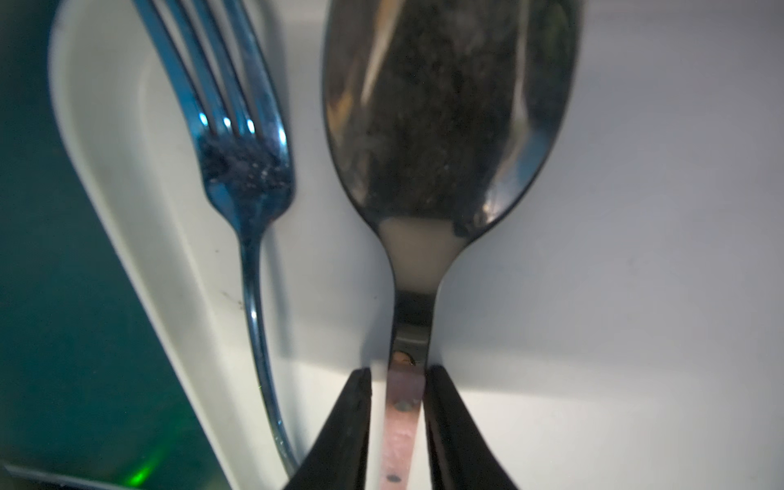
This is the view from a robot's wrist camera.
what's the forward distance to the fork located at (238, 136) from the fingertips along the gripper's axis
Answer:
Approx. 6 mm
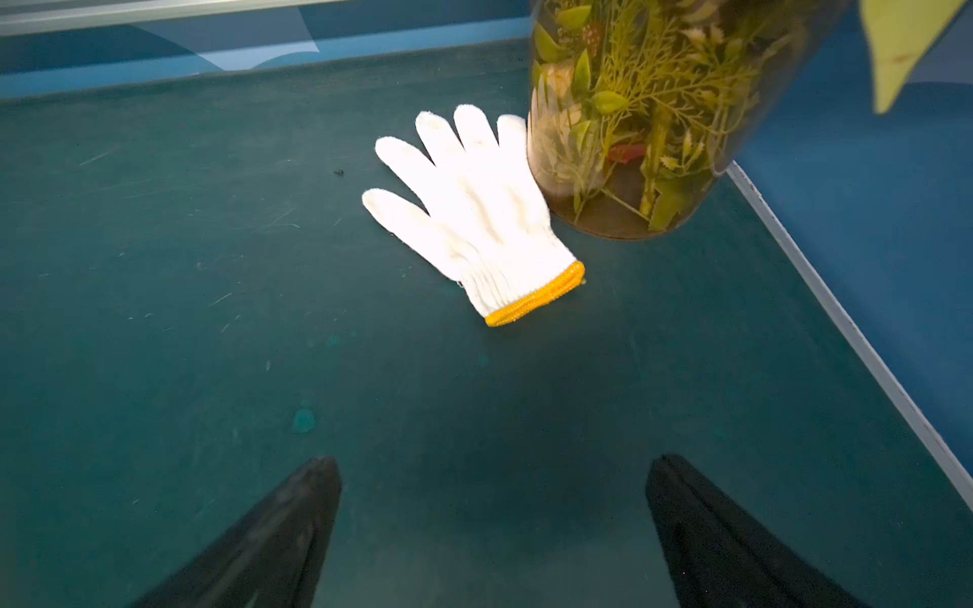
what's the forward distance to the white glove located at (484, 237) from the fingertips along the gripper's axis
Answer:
Approx. 192 mm
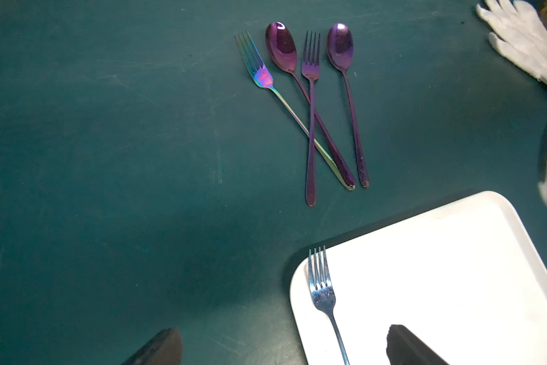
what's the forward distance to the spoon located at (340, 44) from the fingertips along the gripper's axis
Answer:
Approx. 267 mm
